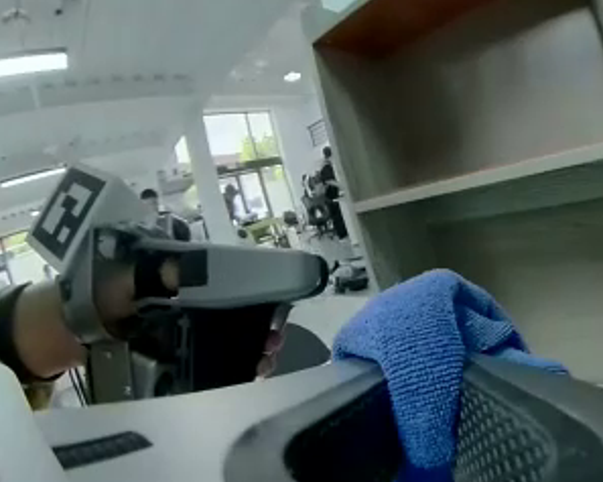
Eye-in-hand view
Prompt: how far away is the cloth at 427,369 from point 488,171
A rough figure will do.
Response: ~20 centimetres

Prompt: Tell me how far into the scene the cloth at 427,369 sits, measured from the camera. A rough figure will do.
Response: ~8 centimetres

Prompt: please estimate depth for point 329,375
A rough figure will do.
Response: ~9 centimetres

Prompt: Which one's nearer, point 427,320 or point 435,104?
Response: point 427,320

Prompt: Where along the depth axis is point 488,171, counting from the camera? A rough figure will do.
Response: ~21 centimetres

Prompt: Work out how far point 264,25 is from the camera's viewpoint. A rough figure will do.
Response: ~237 centimetres

